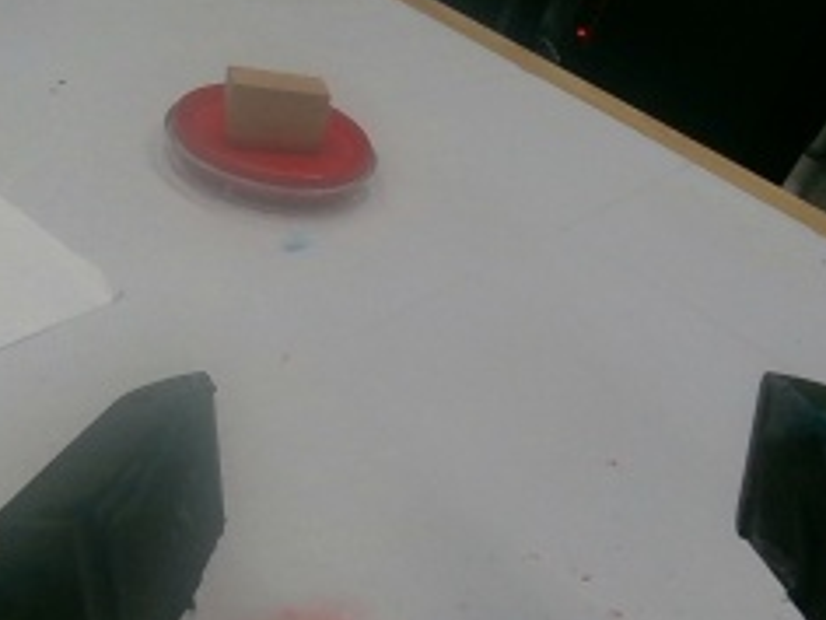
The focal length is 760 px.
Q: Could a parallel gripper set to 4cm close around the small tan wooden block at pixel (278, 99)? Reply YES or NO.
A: YES
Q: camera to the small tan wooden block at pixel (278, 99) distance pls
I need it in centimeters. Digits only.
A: 26.9
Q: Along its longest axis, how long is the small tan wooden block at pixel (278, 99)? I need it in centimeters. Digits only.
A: 3.6
